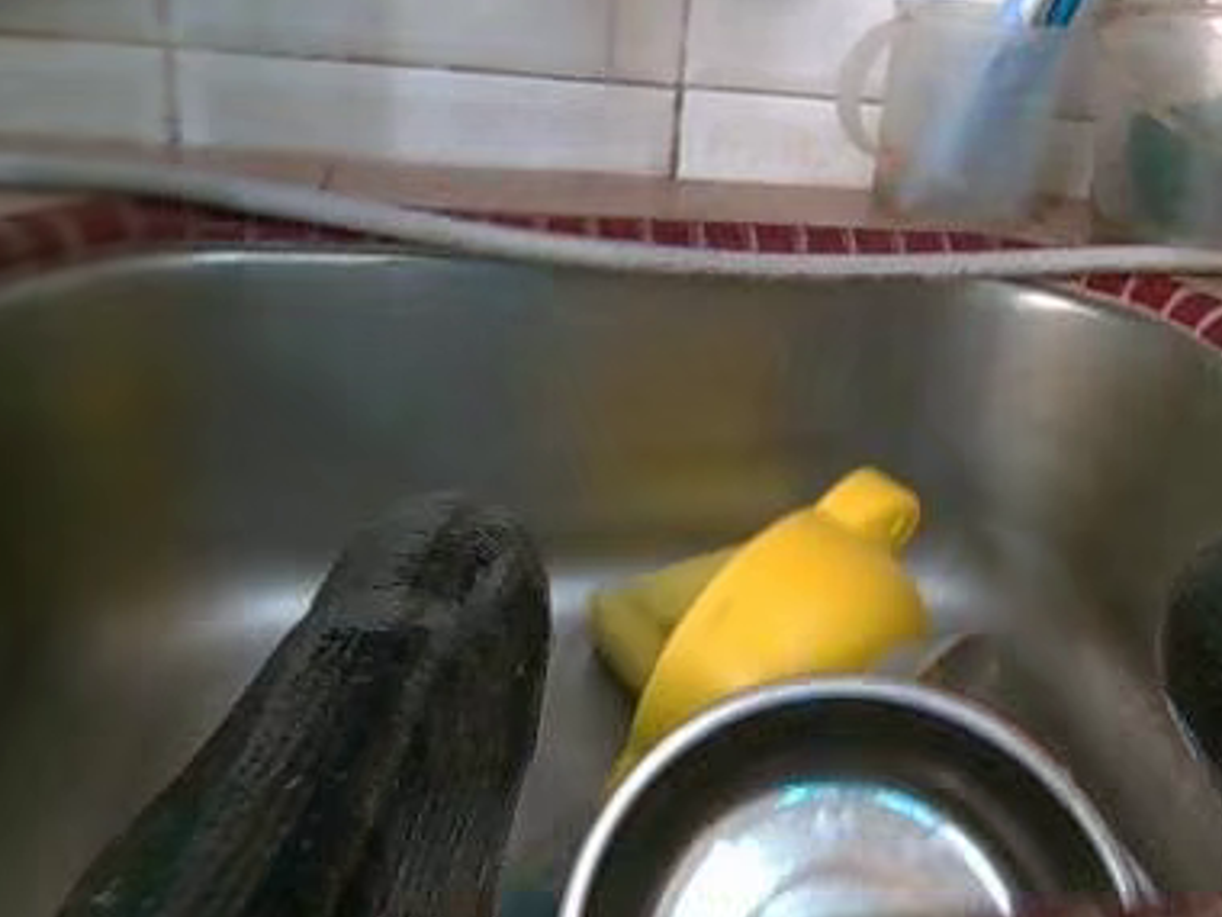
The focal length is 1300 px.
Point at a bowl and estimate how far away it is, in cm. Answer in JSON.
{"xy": [818, 809], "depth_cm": 35.0}
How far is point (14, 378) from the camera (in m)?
0.370
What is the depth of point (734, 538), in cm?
51.1
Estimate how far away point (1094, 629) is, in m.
0.495
